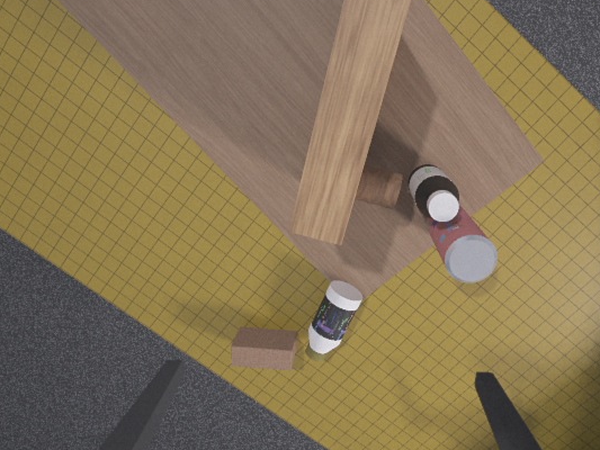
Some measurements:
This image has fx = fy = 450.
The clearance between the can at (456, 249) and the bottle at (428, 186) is 9 mm.
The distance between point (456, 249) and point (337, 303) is 187 mm.
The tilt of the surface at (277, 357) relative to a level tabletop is 0 deg.
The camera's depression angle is 71 deg.
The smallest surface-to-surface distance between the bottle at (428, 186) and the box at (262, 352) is 254 mm.
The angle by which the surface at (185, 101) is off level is 0 deg.
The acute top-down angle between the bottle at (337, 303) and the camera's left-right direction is 68 deg.
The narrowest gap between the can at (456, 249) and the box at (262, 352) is 234 mm.
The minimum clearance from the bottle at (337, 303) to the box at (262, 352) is 15 mm.
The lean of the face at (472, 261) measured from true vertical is 90 deg.
